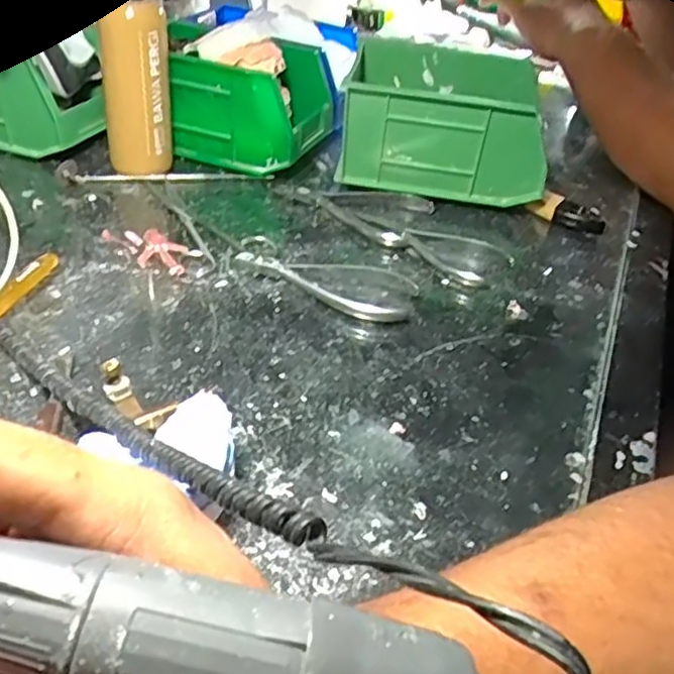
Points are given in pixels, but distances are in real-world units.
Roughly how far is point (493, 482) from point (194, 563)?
215mm

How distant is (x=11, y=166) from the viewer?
554 millimetres

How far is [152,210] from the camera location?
51.5 cm

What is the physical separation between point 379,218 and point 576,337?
0.608 feet

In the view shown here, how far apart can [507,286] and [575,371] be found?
0.312ft

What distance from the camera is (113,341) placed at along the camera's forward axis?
1.274 feet

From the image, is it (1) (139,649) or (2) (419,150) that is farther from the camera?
(2) (419,150)

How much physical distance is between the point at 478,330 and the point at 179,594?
1.094 feet

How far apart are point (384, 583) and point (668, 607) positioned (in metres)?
0.107

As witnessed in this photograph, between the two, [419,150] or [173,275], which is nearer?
[173,275]

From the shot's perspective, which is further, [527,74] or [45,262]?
[527,74]

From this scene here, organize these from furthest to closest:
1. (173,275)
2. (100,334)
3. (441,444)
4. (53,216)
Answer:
(53,216) > (173,275) > (100,334) > (441,444)

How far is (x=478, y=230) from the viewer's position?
55.8cm

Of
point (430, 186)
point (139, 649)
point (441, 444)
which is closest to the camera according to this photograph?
point (139, 649)

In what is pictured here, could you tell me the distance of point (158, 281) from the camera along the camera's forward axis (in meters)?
0.441

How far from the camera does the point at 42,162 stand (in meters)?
0.564

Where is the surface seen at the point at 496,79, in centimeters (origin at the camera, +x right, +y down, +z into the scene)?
(13.7, -22.1, 58.1)

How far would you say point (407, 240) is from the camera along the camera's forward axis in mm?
506

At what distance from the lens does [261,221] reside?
52.3cm

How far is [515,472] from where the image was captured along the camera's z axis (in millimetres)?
336

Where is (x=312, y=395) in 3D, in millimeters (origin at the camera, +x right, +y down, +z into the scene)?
(-13, 32, 369)

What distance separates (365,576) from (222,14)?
2.071 ft

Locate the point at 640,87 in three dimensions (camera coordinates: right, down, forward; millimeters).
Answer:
(302, -249, 676)
